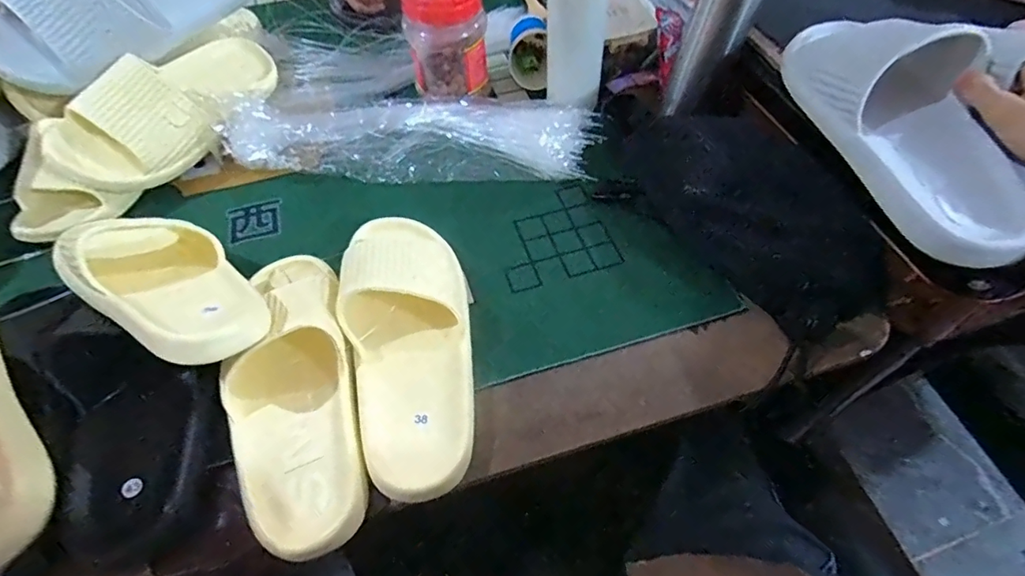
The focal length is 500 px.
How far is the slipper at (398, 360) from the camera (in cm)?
42.2
